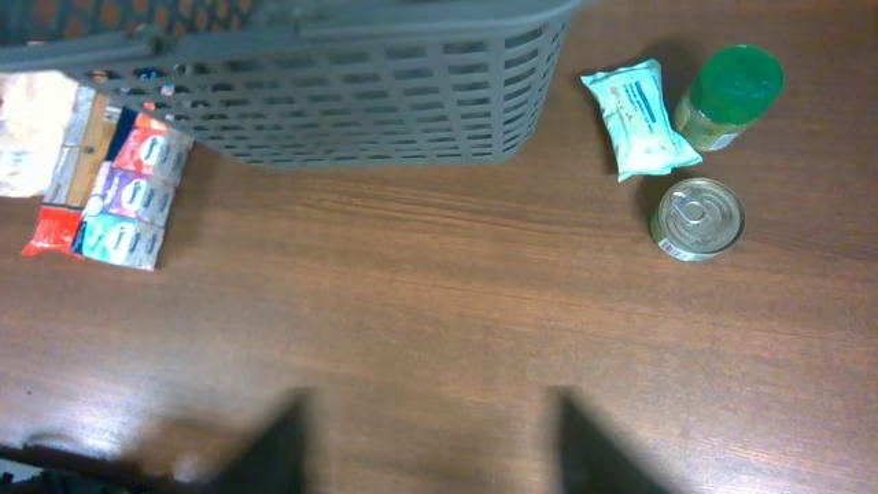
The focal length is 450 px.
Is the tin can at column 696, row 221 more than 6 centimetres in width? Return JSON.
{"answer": true}
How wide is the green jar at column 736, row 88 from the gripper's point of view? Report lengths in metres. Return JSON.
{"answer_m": 0.065}
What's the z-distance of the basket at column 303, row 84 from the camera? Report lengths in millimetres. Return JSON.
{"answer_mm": 309}
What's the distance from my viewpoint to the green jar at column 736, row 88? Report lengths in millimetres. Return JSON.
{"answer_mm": 387}
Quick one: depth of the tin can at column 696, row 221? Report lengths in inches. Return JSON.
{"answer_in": 16.4}
